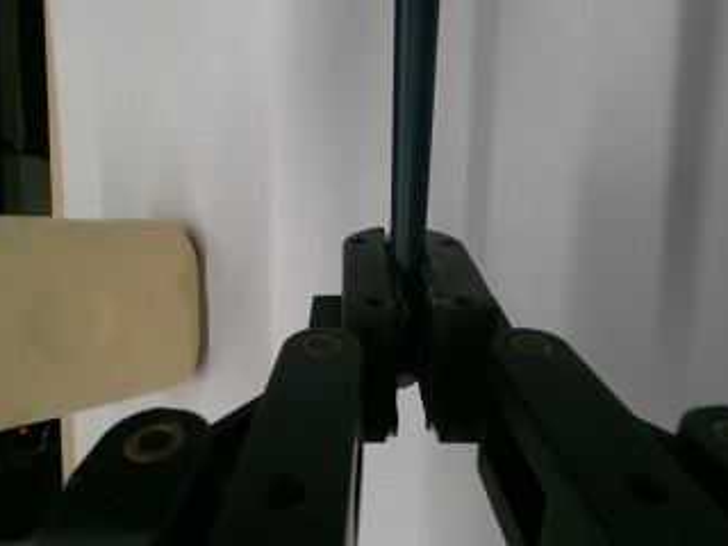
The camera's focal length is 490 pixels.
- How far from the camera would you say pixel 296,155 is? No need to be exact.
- approximately 20 cm
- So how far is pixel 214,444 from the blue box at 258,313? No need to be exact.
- I can't see the blue box here.
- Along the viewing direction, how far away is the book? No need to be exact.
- I can't answer that: there isn't a book in the photo.
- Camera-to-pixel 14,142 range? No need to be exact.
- approximately 93 cm
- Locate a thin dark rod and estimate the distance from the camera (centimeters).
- 412,137, 9 cm
